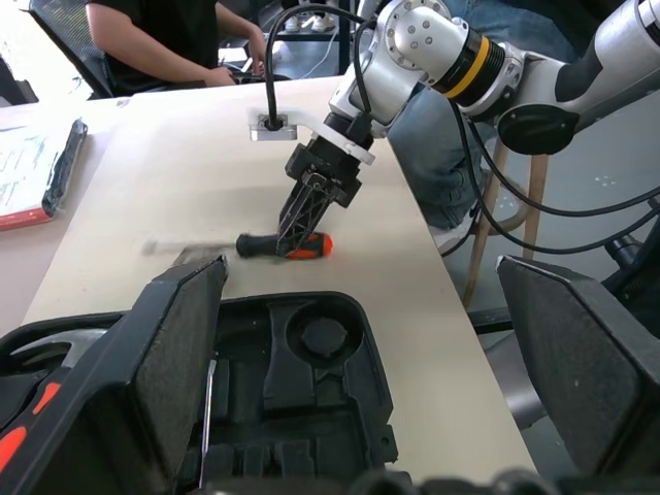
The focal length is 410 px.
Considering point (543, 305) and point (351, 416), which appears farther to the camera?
point (351, 416)

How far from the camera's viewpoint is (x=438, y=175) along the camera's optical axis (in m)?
0.79

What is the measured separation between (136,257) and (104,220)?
7.5cm

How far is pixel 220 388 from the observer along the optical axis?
0.897 feet

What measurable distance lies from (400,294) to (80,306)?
0.26 m

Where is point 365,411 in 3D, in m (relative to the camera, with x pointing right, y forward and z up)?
(0.022, 0.257, -0.102)

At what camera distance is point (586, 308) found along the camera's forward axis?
71 mm

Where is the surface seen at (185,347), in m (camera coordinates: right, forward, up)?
(-0.027, 0.076, -0.018)

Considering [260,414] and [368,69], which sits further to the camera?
[368,69]

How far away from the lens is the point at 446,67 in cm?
32.1

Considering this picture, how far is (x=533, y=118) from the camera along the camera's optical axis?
0.33 metres

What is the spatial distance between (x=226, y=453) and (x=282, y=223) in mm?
190

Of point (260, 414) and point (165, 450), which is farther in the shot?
point (260, 414)

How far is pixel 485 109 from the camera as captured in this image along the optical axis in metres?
0.35

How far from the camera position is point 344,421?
0.26m

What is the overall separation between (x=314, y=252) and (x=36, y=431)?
322 millimetres

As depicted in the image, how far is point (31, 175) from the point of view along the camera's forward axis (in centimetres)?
41.8
